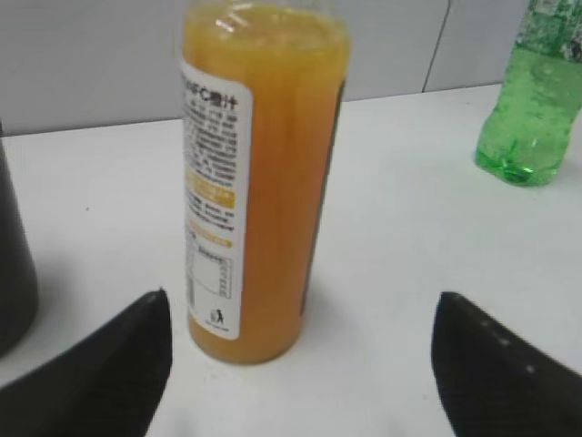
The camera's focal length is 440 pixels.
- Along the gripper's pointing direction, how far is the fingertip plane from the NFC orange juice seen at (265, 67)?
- 3.1 cm.
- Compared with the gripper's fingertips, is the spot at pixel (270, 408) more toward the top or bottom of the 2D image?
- Bottom.
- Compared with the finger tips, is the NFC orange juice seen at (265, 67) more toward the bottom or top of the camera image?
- Top.
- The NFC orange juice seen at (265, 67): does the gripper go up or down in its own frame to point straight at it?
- Up.
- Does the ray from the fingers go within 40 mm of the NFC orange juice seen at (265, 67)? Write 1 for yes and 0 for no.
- 0
